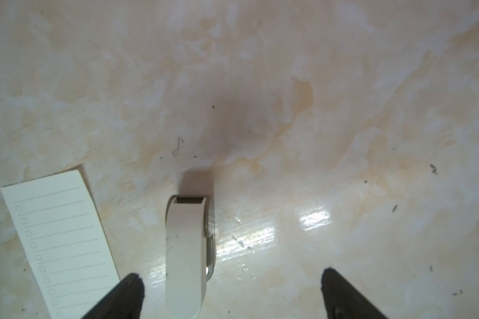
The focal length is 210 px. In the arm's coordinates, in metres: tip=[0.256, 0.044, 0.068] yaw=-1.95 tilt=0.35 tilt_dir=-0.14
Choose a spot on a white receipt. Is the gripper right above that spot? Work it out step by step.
White receipt: pixel (49, 203)
Spot straight below the gripper: (240, 227)
Error right in the image: about -0.149 m
Error up in the image: about 0.014 m
Image right, in the arm's axes = (cos(yaw), sin(yaw)) = (cos(-1.95), sin(-1.95)) = (-0.370, -0.929)
Image up, in the arm's axes = (-sin(yaw), cos(yaw)) = (0.929, -0.370)
Move = error right * image right + error up * image up = -0.149 * (-0.370, -0.929) + 0.014 * (0.929, -0.370) = (0.068, 0.133) m
New position = tip + move = (0.256, 0.044) + (0.068, 0.133) = (0.324, 0.177) m
Distance to move = sqrt(0.068^2 + 0.133^2) = 0.149 m
Lined up (within 0.02 m)? 0.149 >= 0.02, so no
